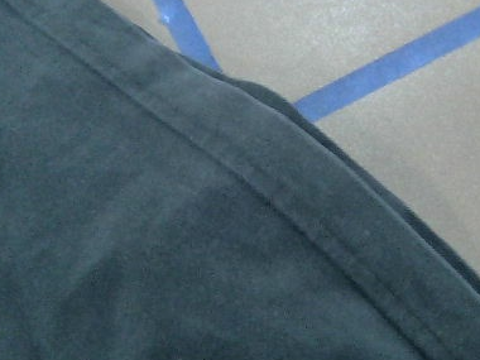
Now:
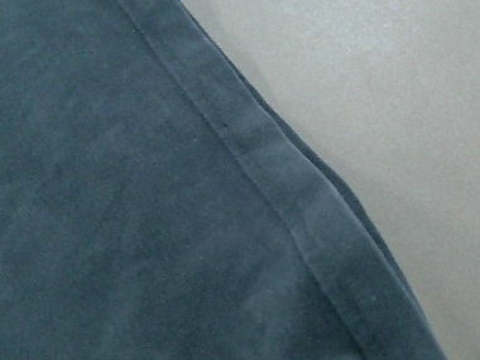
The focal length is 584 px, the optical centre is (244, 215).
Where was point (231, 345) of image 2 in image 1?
out of view
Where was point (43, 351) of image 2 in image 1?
out of view
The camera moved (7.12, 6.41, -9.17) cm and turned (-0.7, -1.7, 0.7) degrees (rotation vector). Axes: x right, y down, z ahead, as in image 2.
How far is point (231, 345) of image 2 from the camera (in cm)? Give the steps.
Same point in image 1: out of view, so can't triangulate
Depth ≈ 21.8 cm
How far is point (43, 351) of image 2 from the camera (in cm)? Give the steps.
Same point in image 1: out of view, so can't triangulate
Depth ≈ 23.4 cm
